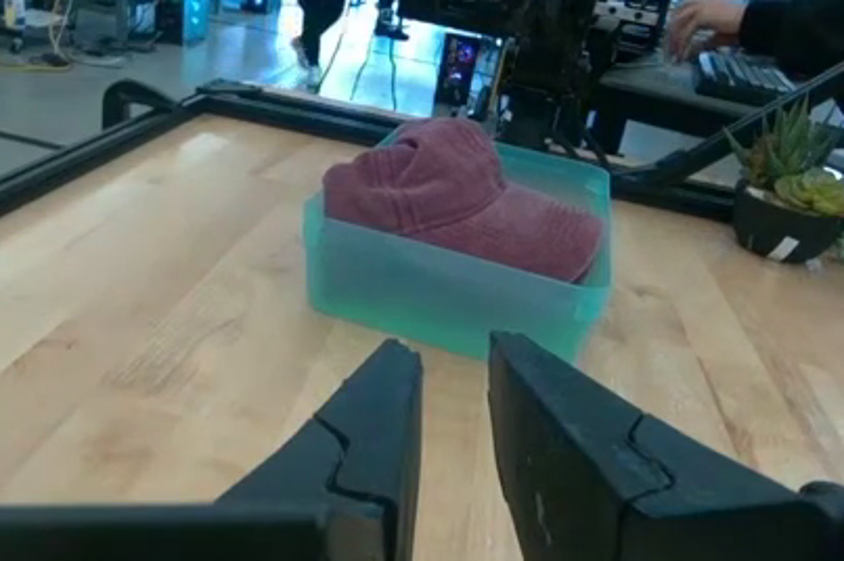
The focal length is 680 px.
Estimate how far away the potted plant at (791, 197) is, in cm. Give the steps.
Real size ≈ 13.3 cm
Edge pixels: (765, 127), (814, 256)
Size in the image = √((814 - 765)² + (256 - 127)²) = 138 px
Distance from the camera = focal length × real size / size in the image = 680 × 13.3 / 138 = 65.5 cm
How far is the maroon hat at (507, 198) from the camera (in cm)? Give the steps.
Real size ≈ 16.5 cm
Edge pixels: (357, 158), (602, 224)
Size in the image = √((602 - 357)² + (224 - 158)²) = 254 px
Distance from the camera = focal length × real size / size in the image = 680 × 16.5 / 254 = 44.2 cm
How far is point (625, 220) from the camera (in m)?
0.681
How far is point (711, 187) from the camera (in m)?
0.745
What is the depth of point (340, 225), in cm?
40.2
